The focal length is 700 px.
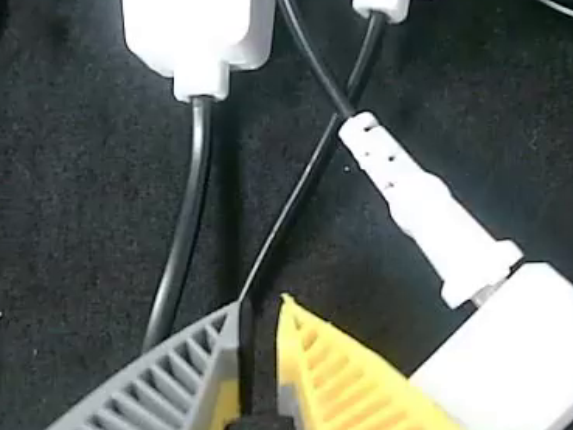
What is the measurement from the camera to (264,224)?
154mm

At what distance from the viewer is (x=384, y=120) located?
151 mm

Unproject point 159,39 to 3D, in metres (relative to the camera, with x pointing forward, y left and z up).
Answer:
(0.149, 0.027, 0.037)

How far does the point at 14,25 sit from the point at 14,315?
7.3 cm

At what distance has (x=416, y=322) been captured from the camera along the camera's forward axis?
0.467 feet

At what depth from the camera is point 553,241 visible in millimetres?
138

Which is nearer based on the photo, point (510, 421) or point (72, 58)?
point (510, 421)

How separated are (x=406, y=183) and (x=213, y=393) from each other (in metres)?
0.050

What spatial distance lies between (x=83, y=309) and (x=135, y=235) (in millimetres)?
21

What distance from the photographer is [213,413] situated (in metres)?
0.106

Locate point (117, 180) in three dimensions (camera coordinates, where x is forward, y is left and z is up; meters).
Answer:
(0.165, 0.040, 0.008)

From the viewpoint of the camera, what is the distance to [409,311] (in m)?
0.143

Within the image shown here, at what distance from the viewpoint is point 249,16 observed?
5.60 inches

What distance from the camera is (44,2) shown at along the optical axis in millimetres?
178

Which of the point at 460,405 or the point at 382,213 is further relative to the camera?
the point at 382,213

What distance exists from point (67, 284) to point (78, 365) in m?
0.019

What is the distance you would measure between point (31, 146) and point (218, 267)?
0.058 metres

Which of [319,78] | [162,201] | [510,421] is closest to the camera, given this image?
[510,421]

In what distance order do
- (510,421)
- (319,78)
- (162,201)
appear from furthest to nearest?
(162,201), (319,78), (510,421)

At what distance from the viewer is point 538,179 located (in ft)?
0.464

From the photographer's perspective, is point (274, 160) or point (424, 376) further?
point (274, 160)

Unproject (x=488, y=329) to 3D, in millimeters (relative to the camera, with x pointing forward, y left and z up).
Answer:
(115, -33, -19)
